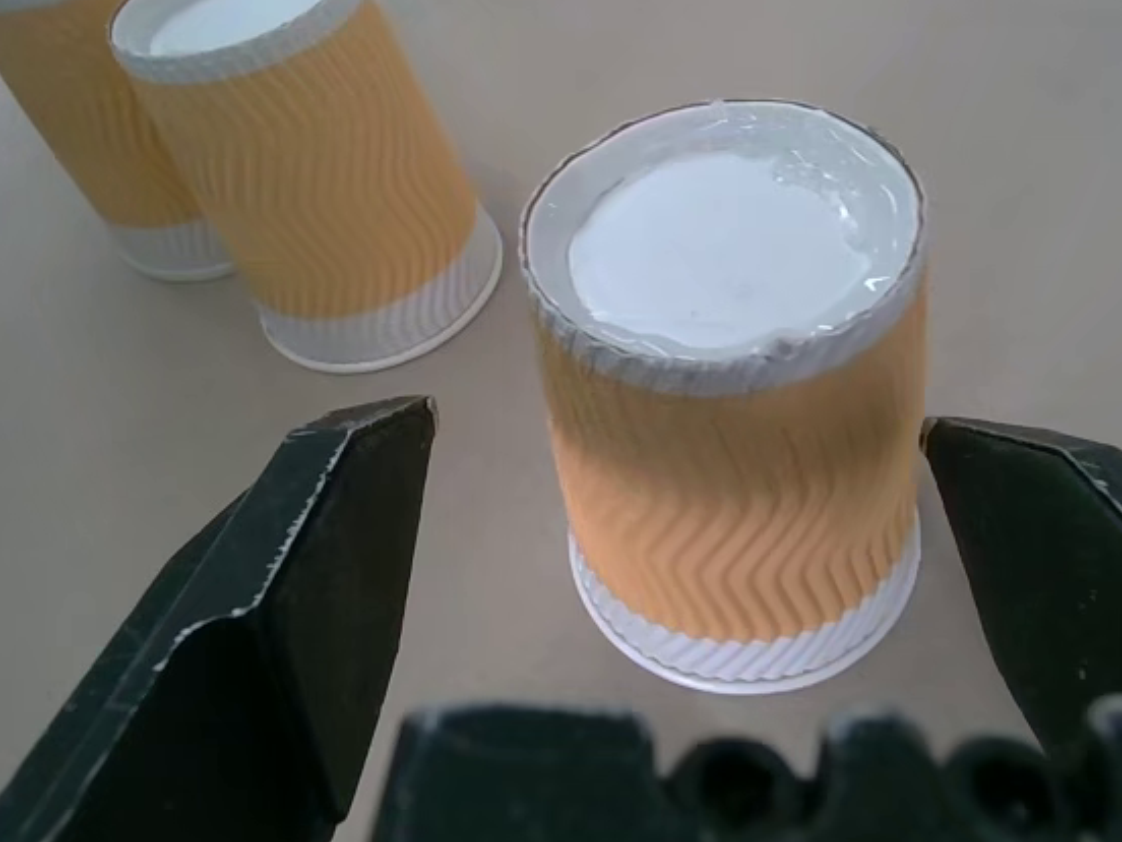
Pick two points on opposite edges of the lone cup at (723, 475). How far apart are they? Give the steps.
True span ≈ 10.2 cm
Edges: (723, 102), (723, 692)
Apparent span = 692 − 102 = 590 px
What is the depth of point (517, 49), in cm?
30.3
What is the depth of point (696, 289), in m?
0.104
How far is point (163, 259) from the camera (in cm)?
24.0
